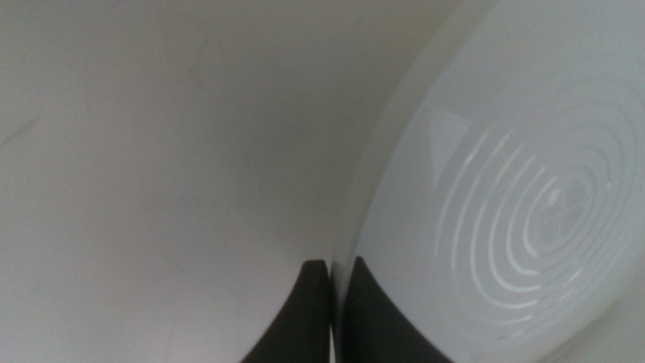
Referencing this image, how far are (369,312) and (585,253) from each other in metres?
0.130

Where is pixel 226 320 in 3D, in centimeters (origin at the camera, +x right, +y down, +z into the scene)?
(-3.3, 4.4, 14.7)

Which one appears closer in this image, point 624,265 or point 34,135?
point 34,135

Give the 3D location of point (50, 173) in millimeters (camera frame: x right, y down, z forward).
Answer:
(-69, -2, 115)

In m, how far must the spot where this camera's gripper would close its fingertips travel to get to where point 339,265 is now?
0.024

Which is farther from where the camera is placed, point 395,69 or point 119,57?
point 395,69

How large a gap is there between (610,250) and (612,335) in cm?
5.4

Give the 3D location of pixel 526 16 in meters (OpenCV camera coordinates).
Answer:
(0.058, -0.049, 0.133)

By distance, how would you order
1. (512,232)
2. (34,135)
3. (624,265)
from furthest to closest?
(624,265), (512,232), (34,135)

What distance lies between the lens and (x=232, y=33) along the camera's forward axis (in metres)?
0.119

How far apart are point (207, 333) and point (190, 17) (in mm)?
95

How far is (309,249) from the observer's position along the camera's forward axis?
146 millimetres

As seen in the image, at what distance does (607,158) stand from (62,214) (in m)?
0.174

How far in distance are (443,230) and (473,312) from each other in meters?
0.038

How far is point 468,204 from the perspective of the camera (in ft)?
0.482

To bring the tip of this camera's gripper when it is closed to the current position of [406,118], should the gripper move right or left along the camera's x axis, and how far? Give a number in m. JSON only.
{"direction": "right", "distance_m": 0.020}

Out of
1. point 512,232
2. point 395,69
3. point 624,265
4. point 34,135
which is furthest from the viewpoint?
point 624,265

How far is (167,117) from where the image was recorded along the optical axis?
0.396 feet

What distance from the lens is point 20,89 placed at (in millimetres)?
106

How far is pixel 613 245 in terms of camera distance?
7.36 inches

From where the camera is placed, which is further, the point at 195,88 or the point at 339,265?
the point at 339,265

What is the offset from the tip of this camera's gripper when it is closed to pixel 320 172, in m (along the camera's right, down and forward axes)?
(-0.006, -0.032, 0.021)

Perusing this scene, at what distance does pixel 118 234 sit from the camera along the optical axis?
0.415 feet

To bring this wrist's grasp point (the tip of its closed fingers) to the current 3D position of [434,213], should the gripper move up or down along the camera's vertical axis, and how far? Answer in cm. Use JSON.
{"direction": "up", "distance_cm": 1.9}

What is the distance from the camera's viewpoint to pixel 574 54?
5.55 inches

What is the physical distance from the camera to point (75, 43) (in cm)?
10.7

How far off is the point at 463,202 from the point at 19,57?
12.6cm
